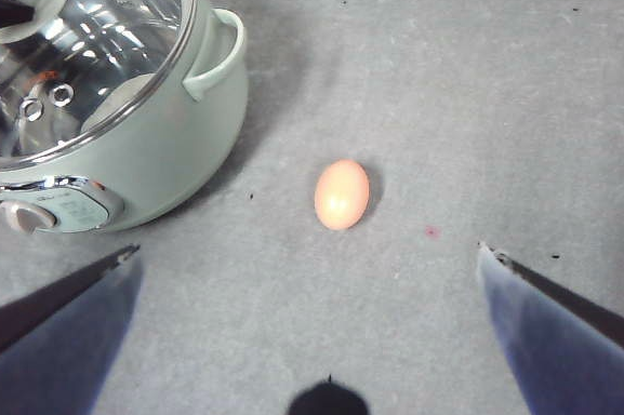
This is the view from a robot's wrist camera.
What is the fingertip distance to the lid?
about 16.7 in
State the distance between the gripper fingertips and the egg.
about 9.8 in
